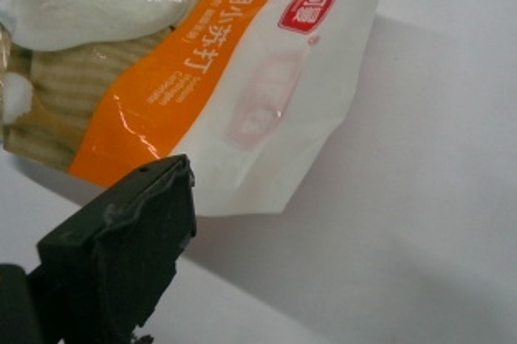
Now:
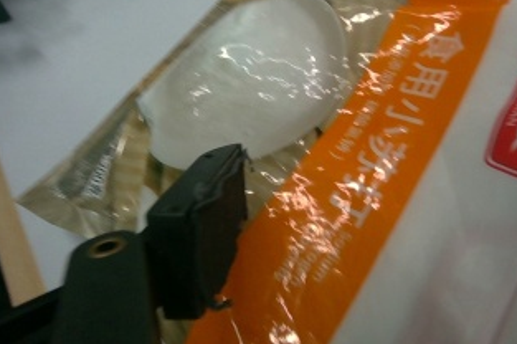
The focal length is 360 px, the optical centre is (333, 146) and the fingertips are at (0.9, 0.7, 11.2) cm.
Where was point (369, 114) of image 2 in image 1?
[208, 17]
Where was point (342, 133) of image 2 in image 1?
[190, 28]
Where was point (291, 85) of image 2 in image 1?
out of view
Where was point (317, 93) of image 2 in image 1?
[169, 6]
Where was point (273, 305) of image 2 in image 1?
[145, 118]
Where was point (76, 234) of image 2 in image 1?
out of view
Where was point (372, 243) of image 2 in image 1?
[214, 77]
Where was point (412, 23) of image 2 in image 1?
out of view
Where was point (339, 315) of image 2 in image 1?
[198, 111]
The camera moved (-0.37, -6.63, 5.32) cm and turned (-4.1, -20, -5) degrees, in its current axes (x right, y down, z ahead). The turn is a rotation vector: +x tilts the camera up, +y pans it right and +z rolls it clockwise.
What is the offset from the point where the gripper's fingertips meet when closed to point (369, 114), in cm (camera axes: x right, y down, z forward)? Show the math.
Same point in image 1: (208, 17)
Lens distortion: small
Corrected for the turn = (208, 17) rotated by (4.1, 20, 5) degrees = (349, -10)
Shift in y = -10 - 114 = -124 px
Pixels from centre = -10 - 146 = -156 px
Depth = (focal length · move down - pixels from centre · move ahead) / shift = (360 · (-6.63) - (-156) · 5.32) / (-124) = (-2386.8 - (-829.92)) / (-124) = -1556.88 / (-124) = 12.6 cm
Right of the camera = (x - centre x) · depth / focal length = (369 - 333) · 12.6 / 360 = 1.3 cm
Down from the camera = (y - centre y) · depth / focal length = (114 - 146) · 12.6 / 360 = -1.1 cm
From the fingertips = (right, down, depth) - fingertips = (1.3, -1.1, 12.6) - (0.9, 0.7, 11.2) = (0.4, -1.8, 1.4) cm
Is that point where the fingertips would close? no
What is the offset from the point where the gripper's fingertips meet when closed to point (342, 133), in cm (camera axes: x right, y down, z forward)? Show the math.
Same point in image 1: (190, 28)
Lens distortion: small
Corrected for the turn = (190, 28) rotated by (4.1, 20, 5) degrees = (332, 1)
Shift in y = 1 - 133 = -132 px
Pixels from centre = 1 - 146 = -145 px
Depth = (focal length · move down - pixels from centre · move ahead) / shift = (360 · (-6.63) - (-145) · 5.32) / (-132) = (-2386.8 - (-771.4)) / (-132) = -1615.4 / (-132) = 12.2 cm
Right of the camera = (x - centre x) · depth / focal length = (342 - 333) · 12.2 / 360 = 0.3 cm
Down from the camera = (y - centre y) · depth / focal length = (133 - 146) · 12.2 / 360 = -0.4 cm
From the fingertips = (right, down, depth) - fingertips = (0.3, -0.4, 12.2) - (0.9, 0.7, 11.2) = (-0.6, -1.1, 1.0) cm
Is that point where the fingertips would close? maybe
